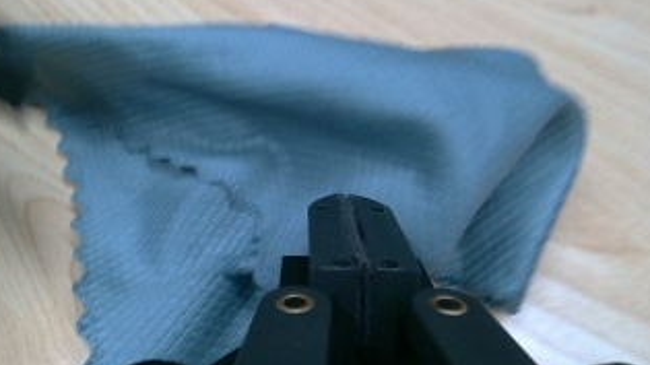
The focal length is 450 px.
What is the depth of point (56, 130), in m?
0.17
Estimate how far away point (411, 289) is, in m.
0.08
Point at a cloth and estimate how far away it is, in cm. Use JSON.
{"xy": [225, 122], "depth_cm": 12.9}
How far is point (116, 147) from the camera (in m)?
0.16
